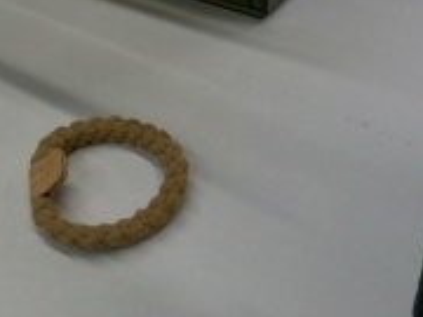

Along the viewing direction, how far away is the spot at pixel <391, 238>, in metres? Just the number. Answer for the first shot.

0.157

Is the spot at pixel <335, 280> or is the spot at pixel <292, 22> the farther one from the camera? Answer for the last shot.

spot at pixel <292, 22>

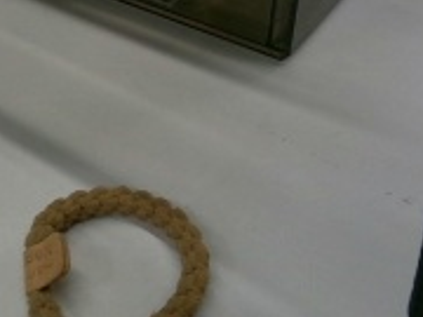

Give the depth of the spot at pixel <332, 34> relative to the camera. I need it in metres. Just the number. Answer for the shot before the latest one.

0.223

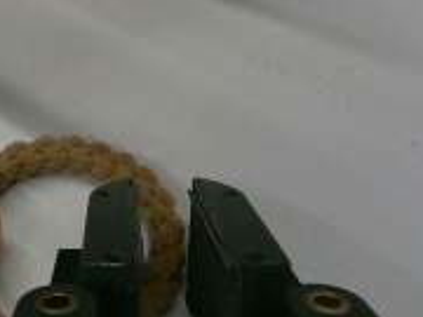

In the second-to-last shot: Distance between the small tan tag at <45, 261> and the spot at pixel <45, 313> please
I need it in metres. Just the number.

0.015

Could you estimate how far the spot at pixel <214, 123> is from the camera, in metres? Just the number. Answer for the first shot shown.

0.190

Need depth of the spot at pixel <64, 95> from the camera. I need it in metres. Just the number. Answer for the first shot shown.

0.205

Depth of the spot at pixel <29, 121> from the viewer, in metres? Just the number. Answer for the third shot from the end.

0.196

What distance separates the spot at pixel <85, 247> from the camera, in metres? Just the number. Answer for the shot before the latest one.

0.153

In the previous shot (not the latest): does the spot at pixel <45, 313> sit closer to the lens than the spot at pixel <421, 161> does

yes

